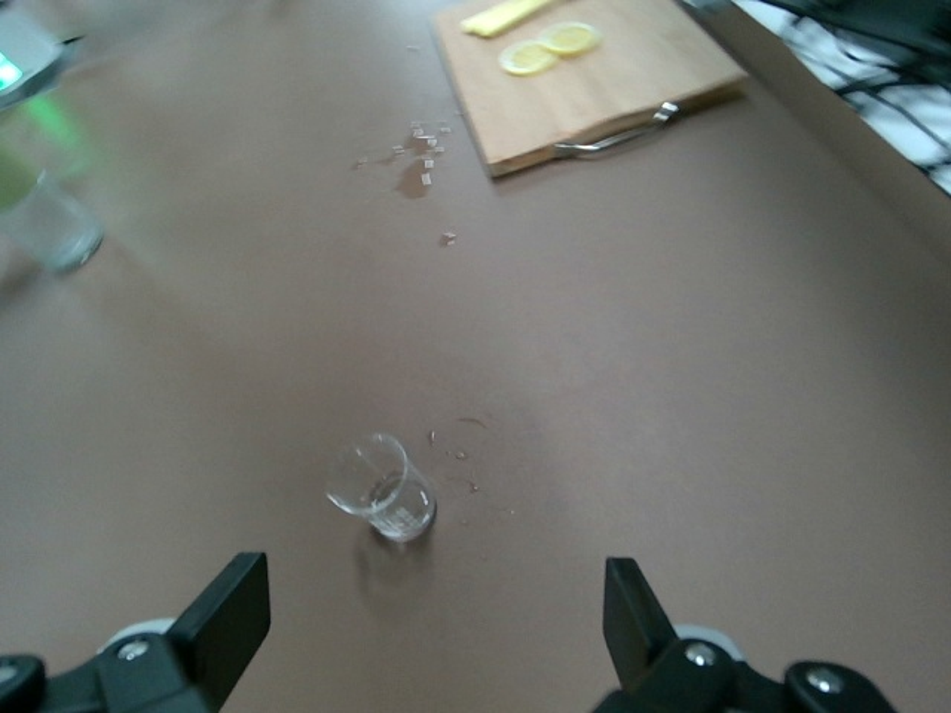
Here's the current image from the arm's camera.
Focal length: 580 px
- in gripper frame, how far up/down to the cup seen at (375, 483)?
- 0.048 meters down
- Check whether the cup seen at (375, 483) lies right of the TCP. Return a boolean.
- false
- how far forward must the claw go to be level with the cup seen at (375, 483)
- 0.214 meters
